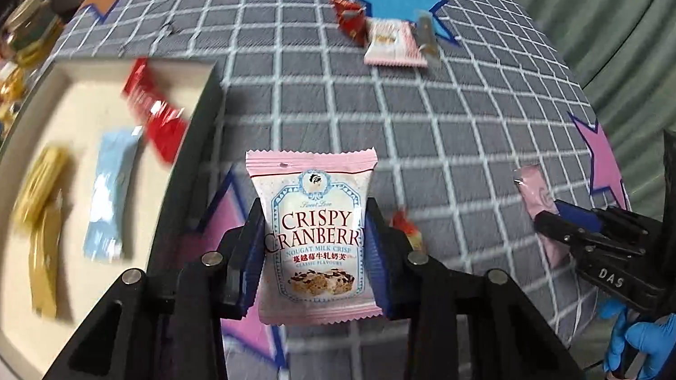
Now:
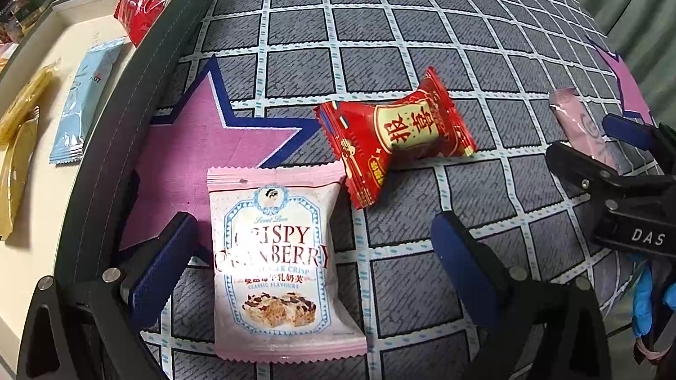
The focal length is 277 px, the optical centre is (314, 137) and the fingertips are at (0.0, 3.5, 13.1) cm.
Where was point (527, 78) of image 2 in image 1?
[501, 184]
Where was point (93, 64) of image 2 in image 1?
[115, 163]
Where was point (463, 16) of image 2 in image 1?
[453, 124]
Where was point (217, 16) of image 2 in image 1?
[229, 117]
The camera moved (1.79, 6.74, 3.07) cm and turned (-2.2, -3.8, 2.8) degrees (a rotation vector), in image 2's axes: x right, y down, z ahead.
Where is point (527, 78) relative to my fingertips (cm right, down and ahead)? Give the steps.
In image 1: (501, 184)
Lens distortion: too large to triangulate
Depth by eye ≈ 15.4 cm
Right of the camera ≈ 15.5 cm
Down from the camera ≈ -4.3 cm
From the fingertips = (right, down, depth) − fingertips = (15.5, -4.3, 15.4) − (0.0, 3.5, 13.1) = (15.5, -7.8, 2.3) cm
Is that point where the fingertips would close? no
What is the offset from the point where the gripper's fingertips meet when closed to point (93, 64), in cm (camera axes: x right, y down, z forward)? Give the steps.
In image 1: (115, 163)
Lens distortion: too large to triangulate
Depth by eye ≈ 13.5 cm
Right of the camera ≈ -14.6 cm
Down from the camera ≈ -4.8 cm
From the fingertips = (right, down, depth) − fingertips = (-14.6, -4.8, 13.5) − (0.0, 3.5, 13.1) = (-14.6, -8.3, 0.4) cm
Is that point where the fingertips would close? no
